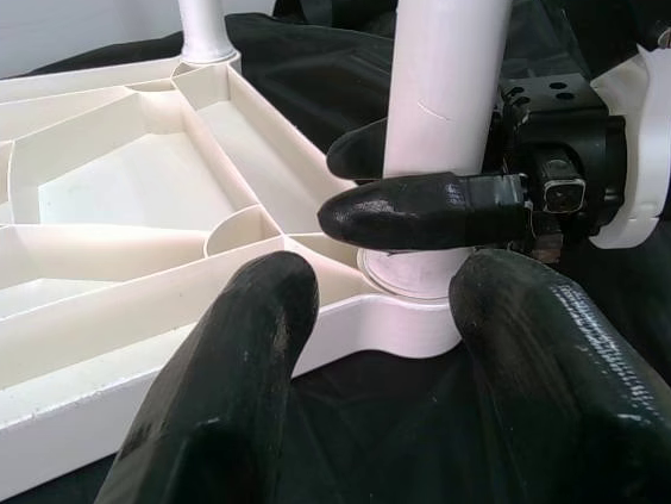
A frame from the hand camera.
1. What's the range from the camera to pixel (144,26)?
491 mm.
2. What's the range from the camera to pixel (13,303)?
200 mm.
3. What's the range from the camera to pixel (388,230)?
146 mm.
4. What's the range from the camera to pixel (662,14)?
114 mm.
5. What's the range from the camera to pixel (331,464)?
162 mm.
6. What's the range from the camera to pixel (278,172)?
286 mm.
